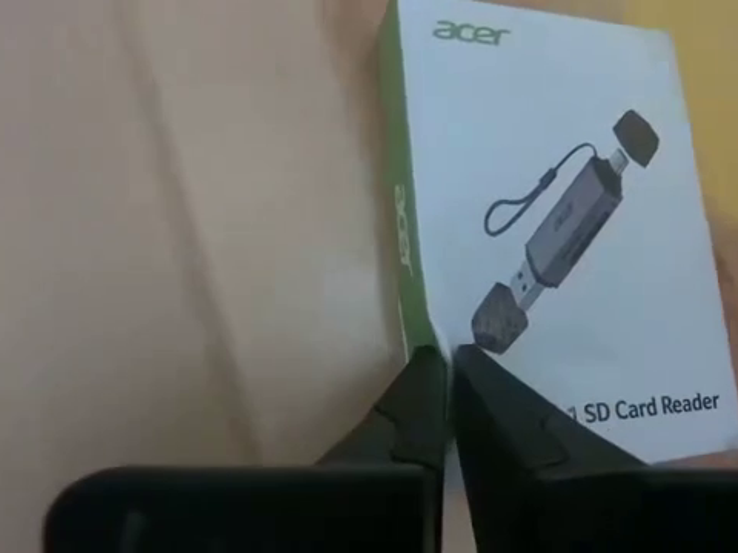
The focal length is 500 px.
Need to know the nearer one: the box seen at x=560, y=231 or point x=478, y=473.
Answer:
point x=478, y=473
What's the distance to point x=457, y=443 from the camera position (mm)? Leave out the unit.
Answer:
90
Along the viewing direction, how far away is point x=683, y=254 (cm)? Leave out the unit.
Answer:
11.7
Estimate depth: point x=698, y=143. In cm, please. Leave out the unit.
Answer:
13.6
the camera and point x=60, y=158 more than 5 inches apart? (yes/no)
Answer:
No.
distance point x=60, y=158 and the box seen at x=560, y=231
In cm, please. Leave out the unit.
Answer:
10.1
